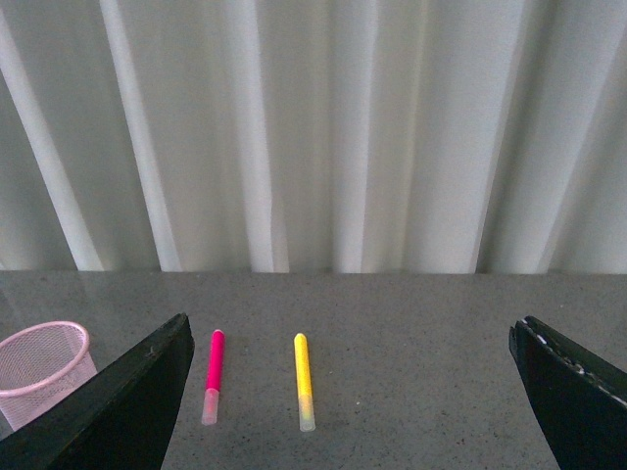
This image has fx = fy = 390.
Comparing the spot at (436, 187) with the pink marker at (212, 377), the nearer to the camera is the pink marker at (212, 377).
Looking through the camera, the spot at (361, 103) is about 512 millimetres away.
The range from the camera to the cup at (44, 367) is 395 millimetres.
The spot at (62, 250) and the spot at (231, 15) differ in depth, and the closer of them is the spot at (231, 15).
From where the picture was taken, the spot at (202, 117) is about 561 millimetres away.
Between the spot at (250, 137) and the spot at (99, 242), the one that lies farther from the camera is the spot at (99, 242).
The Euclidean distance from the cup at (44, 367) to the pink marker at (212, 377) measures 169 millimetres.
